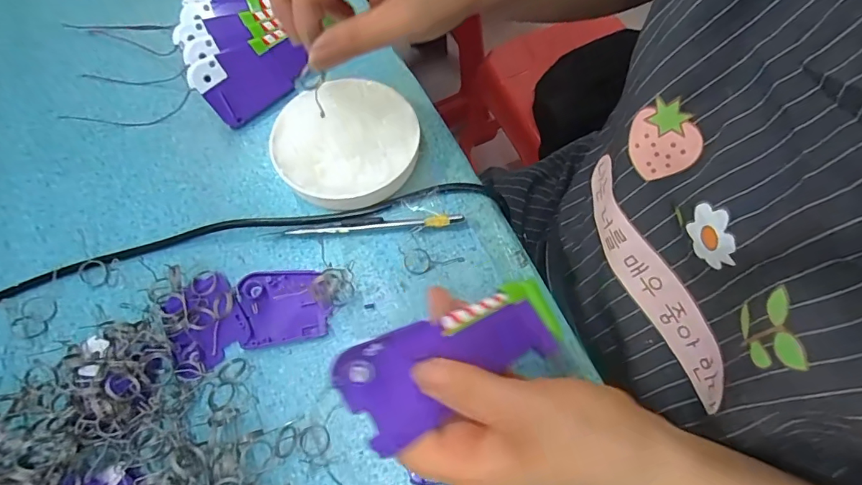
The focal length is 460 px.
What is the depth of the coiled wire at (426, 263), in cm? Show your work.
Opposite edges: (406, 269), (463, 257)
Physical size ≈ 4.1 cm
Size in the image = √((463 − 406)² + (269 − 257)²) = 58 px
Depth = focal length × physical size ÷ size in the image = 460 × 4.1 ÷ 58 = 32.5 cm
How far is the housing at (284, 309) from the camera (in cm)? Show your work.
Opposite edges: (239, 304), (332, 304)
Physical size ≈ 6.3 cm
Size in the image = 332 − 239 = 93 px
Depth = focal length × physical size ÷ size in the image = 460 × 6.3 ÷ 93 = 31.2 cm
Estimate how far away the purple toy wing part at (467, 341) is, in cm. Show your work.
Opposite edges: (350, 410), (541, 291)
Physical size ≈ 11.6 cm
Size in the image = √((541 − 350)² + (410 − 291)²) = 225 px
Depth = focal length × physical size ÷ size in the image = 460 × 11.6 ÷ 225 = 23.7 cm
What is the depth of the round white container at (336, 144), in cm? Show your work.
Opposite edges: (269, 142), (420, 142)
Physical size ≈ 11.4 cm
Size in the image = 420 − 269 = 151 px
Depth = focal length × physical size ÷ size in the image = 460 × 11.4 ÷ 151 = 34.7 cm
